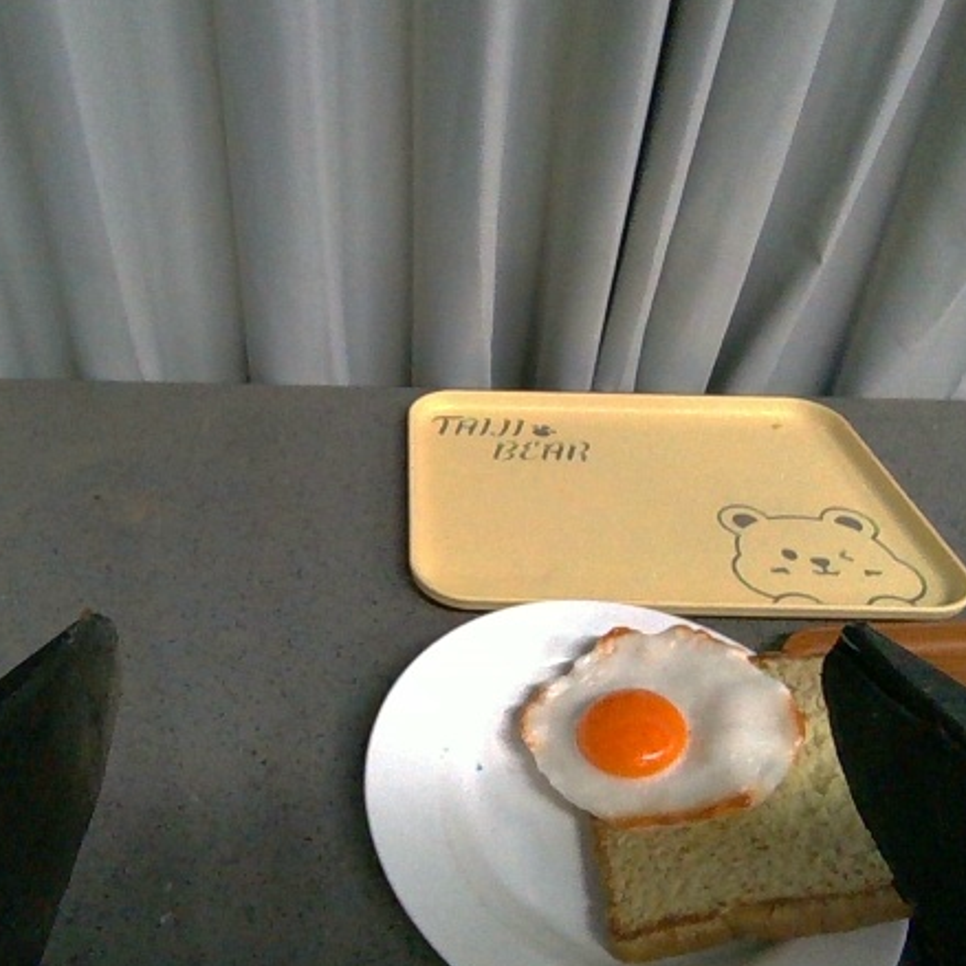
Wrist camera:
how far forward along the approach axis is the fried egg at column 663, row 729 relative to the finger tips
16.4 centimeters
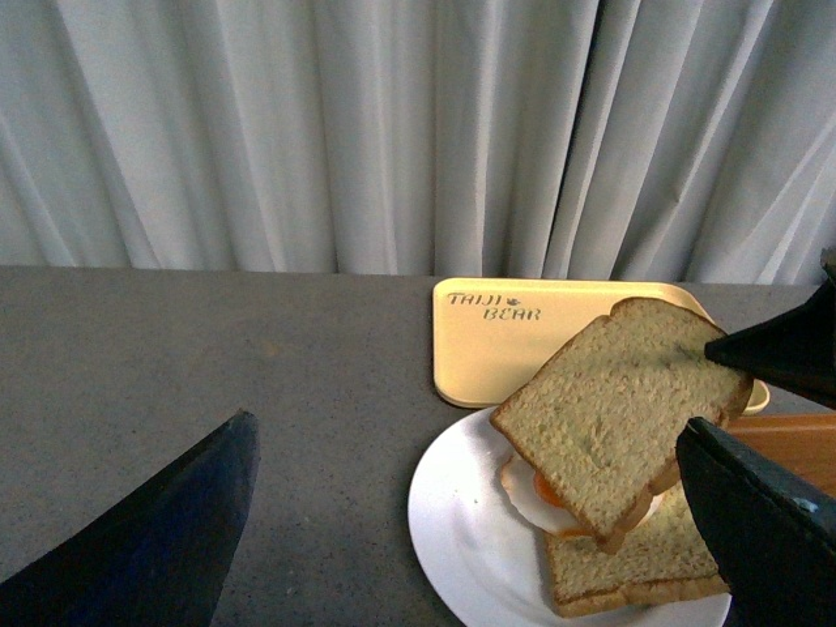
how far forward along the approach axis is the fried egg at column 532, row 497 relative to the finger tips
16.9 centimeters
